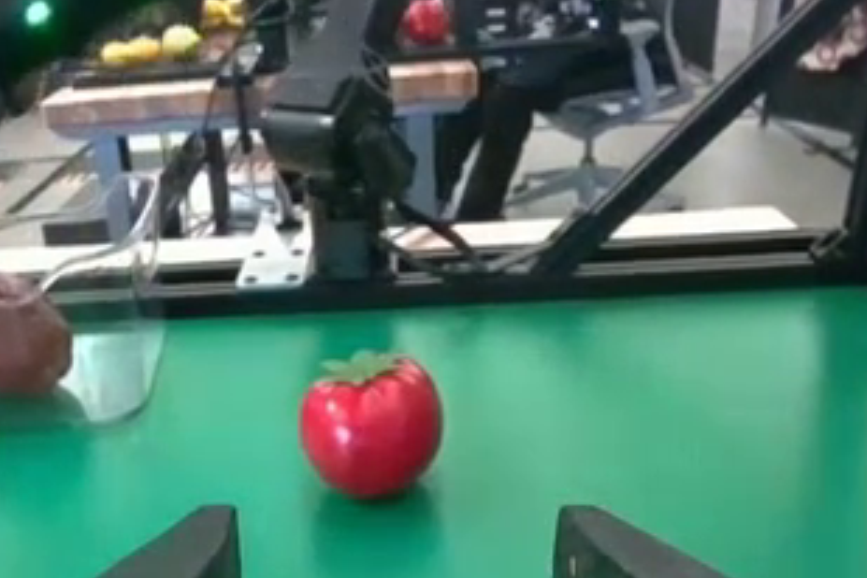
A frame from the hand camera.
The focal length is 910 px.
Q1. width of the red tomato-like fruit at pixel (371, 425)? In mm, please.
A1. Just about 65 millimetres.

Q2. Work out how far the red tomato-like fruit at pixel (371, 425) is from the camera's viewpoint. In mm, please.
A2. 414 millimetres or so.

